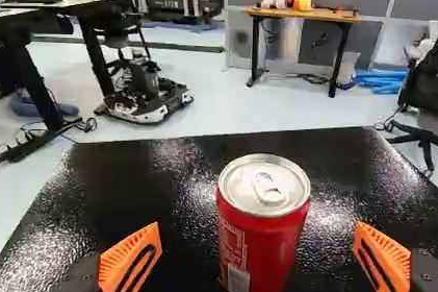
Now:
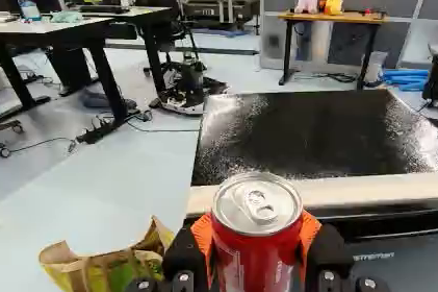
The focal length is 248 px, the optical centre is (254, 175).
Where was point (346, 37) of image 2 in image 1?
[317, 35]
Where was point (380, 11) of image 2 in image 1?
[351, 9]
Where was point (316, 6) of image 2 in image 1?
[284, 1]
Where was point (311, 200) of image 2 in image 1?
out of view
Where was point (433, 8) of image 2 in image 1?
[406, 7]
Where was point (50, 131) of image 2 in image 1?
out of view
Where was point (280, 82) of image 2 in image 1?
[248, 84]
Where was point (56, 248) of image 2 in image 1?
out of view
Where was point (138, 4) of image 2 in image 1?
out of view
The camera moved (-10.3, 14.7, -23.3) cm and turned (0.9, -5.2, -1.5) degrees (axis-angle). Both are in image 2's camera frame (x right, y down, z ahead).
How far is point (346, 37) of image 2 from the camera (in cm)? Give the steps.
Match in image 1: (317, 35)
Lens distortion: small
Corrected for the turn = (317, 35) rotated by (-0.9, 5.2, 1.5) degrees = (345, 38)
Shift in x = 345 - 346 = -1 px, too small to triangulate
Depth by eye ≈ 279.6 cm
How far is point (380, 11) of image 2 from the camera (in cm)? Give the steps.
Match in image 1: (351, 9)
Lens distortion: small
Corrected for the turn = (351, 9) rotated by (-0.9, 5.2, 1.5) degrees = (381, 11)
Shift in x = 381 - 380 = 1 px, too small to triangulate
Depth by eye ≈ 261.5 cm
